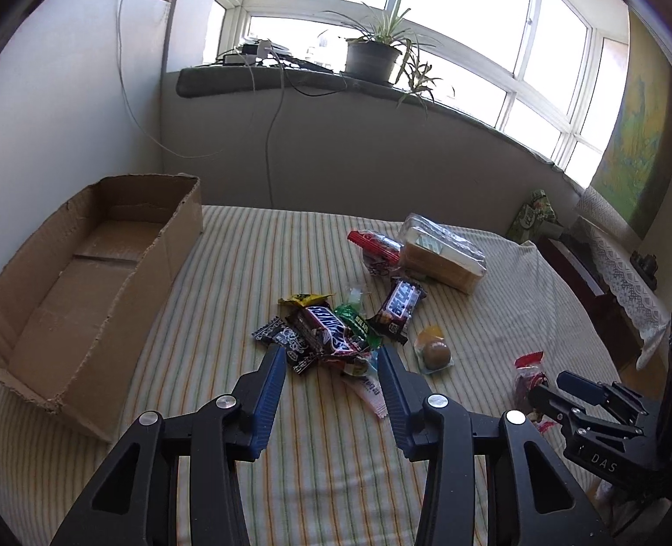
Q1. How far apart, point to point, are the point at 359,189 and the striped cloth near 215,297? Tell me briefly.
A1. ~56.9 cm

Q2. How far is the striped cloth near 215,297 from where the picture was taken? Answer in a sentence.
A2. Its depth is about 21.9 cm.

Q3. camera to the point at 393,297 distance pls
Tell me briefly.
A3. 24.0 cm, roughly.

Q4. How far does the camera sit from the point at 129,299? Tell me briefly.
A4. 13.4 cm from the camera.

